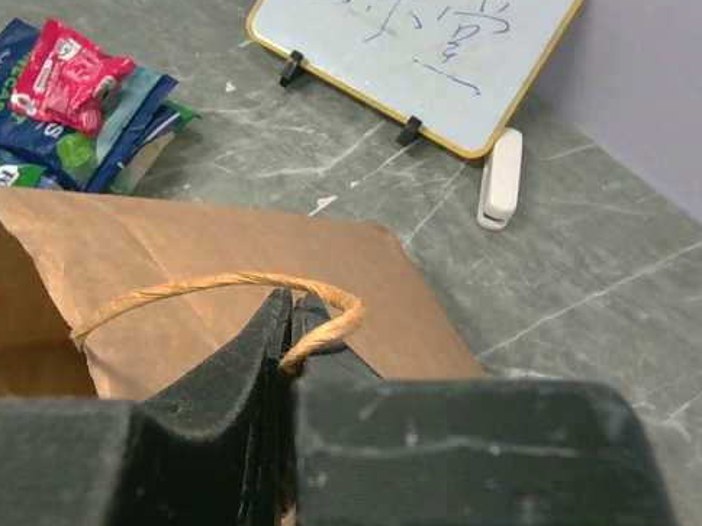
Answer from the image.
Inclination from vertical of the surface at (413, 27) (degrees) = 58 deg
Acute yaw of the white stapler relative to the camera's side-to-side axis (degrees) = 79 deg
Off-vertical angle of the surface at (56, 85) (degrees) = 47 deg
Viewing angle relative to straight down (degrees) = 27 deg
